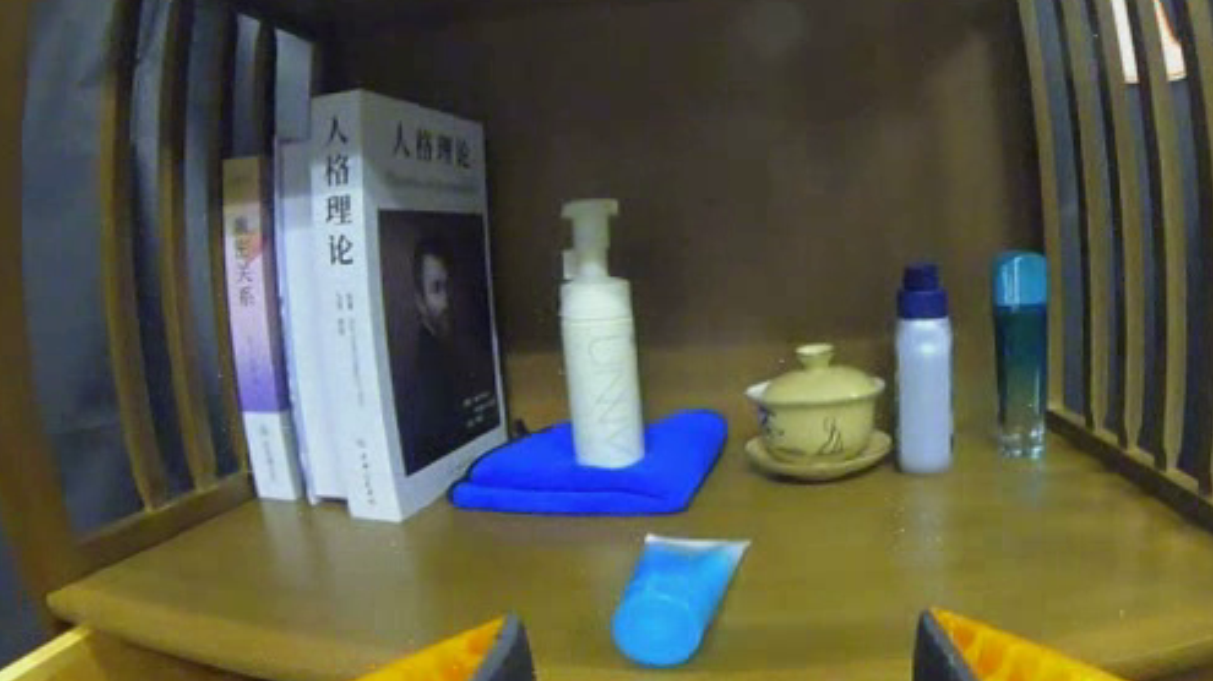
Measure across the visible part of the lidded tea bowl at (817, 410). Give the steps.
True span ≈ 6.8 cm
Edge pixels: (755, 412), (876, 412)
Span in pixels = 876 − 755 = 121 px
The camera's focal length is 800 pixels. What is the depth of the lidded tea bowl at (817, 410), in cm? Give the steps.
Distance = focal length × true span / span in pixels = 800 × 6.8 / 121 = 45.0 cm
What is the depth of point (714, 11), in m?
0.537
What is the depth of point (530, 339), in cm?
56.0
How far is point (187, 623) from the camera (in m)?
0.256
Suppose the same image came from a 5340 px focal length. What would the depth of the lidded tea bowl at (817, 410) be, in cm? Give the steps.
Distance = focal length × true span / span in pixels = 5340 × 6.8 / 121 = 300.1 cm
